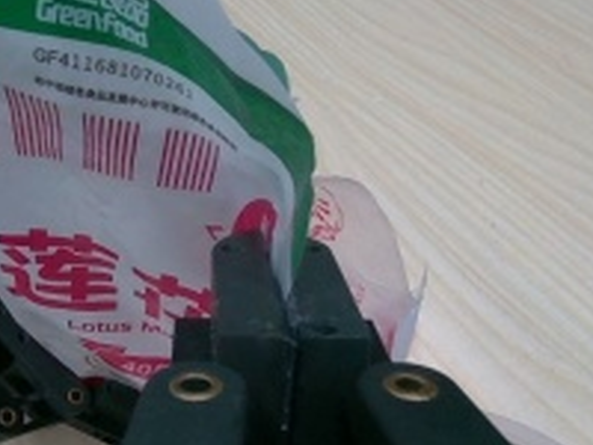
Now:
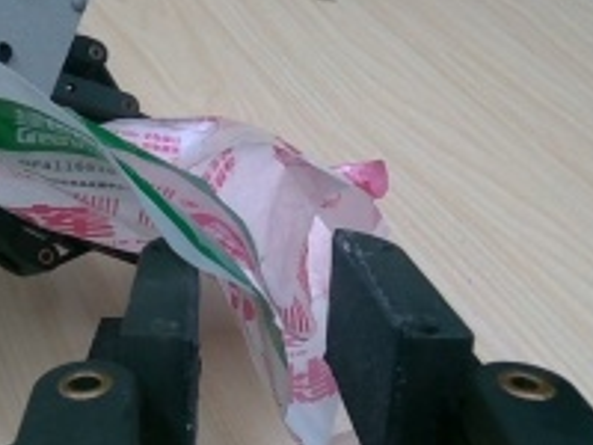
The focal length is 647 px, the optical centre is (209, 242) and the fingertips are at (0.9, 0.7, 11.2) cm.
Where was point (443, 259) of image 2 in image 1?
[461, 204]
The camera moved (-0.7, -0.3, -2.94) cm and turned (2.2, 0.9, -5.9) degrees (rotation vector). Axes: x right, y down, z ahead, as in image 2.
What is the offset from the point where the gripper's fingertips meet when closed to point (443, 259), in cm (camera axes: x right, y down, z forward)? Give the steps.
In image 1: (461, 204)
Lens distortion: small
With the camera's turn undone = (461, 204) rotated by (-2.2, -0.9, 5.9) degrees = (450, 254)
Disparity in x = 450 - 443 = 7 px, too small to triangulate
Estimated depth ~ 32.8 cm
Right of the camera = (x - centre x) * depth / focal length = (443 - 209) * 32.8 / 647 = 11.9 cm
Down from the camera = (y - centre y) * depth / focal length = (259 - 242) * 32.8 / 647 = 0.9 cm
From the fingertips = (right, down, depth) - fingertips = (11.9, 0.9, 32.8) - (0.9, 0.7, 11.2) = (11.0, 0.2, 21.6) cm
Between the fingers? no
